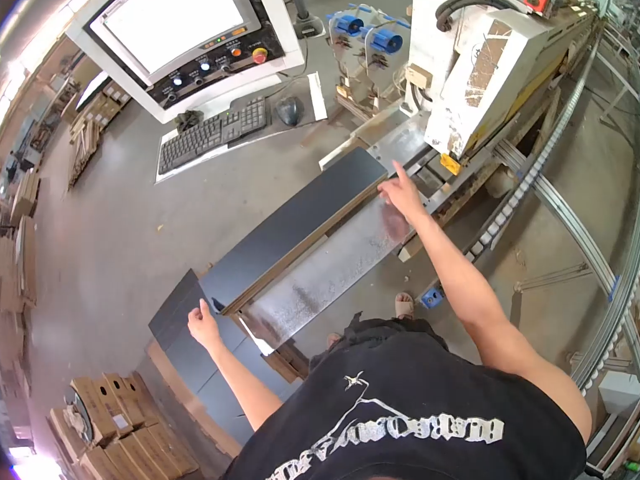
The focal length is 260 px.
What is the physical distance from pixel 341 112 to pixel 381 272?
1.205m

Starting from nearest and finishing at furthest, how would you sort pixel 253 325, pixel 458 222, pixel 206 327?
pixel 206 327 < pixel 253 325 < pixel 458 222

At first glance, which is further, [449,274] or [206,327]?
[206,327]

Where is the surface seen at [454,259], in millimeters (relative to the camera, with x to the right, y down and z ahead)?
(243, 35, 421)

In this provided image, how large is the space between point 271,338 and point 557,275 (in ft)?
5.490

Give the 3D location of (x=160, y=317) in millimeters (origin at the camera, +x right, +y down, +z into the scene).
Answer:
(-1041, 495, 1375)

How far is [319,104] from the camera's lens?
2.154 ft

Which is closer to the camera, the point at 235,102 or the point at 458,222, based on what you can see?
the point at 235,102

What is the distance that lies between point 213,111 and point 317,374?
2.797 feet

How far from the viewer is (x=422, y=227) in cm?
48.0

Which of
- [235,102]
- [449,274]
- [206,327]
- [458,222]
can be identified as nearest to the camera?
[449,274]

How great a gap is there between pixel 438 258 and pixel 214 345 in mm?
498

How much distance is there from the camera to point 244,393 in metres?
0.436

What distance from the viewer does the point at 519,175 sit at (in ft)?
2.337

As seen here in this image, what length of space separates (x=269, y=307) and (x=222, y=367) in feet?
0.742

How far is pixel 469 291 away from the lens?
0.380m

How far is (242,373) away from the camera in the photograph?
457mm

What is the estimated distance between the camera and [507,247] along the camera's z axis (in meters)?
1.390

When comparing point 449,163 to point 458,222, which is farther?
point 458,222

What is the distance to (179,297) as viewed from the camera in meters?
1.364

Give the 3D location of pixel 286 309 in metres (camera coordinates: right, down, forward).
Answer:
(-0.089, 0.180, 0.647)

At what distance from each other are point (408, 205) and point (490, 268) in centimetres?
138.8

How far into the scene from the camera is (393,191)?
20.71 inches
